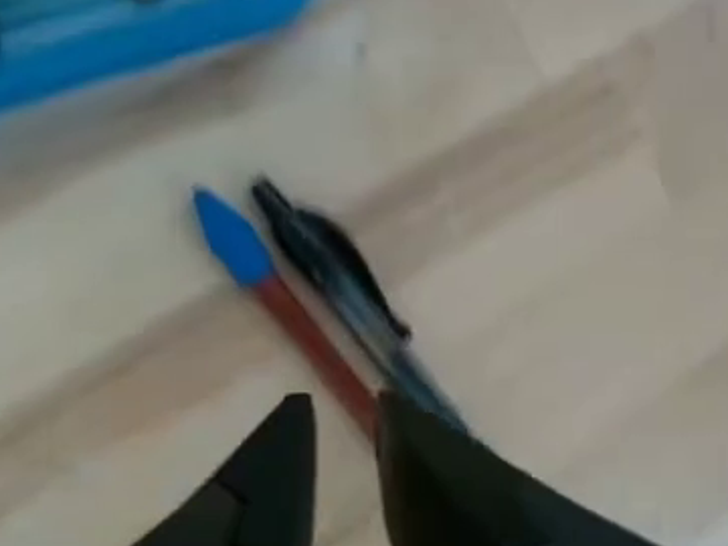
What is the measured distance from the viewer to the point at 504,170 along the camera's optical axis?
0.618 ft

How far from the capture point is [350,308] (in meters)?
0.168

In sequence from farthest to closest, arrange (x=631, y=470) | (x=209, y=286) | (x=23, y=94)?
(x=631, y=470) → (x=209, y=286) → (x=23, y=94)

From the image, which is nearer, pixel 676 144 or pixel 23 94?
pixel 23 94

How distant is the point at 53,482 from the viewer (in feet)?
0.496

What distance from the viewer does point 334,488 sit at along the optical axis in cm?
17.3

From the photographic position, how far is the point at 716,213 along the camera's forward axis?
21.4 centimetres

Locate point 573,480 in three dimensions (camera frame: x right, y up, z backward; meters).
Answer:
(0.060, -0.060, -0.197)

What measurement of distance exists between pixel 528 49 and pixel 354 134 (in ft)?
0.185

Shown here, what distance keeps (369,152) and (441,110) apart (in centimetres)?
2.4

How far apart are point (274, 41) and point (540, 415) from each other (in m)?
0.126

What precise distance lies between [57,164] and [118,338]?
1.74 inches

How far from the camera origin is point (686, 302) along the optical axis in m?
0.210

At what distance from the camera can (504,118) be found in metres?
0.188

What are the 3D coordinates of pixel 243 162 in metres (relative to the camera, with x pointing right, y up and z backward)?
(-0.030, 0.027, -0.163)

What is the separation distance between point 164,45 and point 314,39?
0.039 m

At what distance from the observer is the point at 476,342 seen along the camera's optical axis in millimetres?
186

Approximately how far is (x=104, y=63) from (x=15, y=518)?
11.1 centimetres

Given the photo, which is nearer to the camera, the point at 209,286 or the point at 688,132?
the point at 209,286

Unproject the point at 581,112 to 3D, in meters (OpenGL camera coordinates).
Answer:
(0.061, 0.045, -0.197)

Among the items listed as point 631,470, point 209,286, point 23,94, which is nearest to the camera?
point 23,94

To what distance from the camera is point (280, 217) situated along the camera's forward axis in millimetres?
162

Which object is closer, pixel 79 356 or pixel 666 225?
pixel 79 356
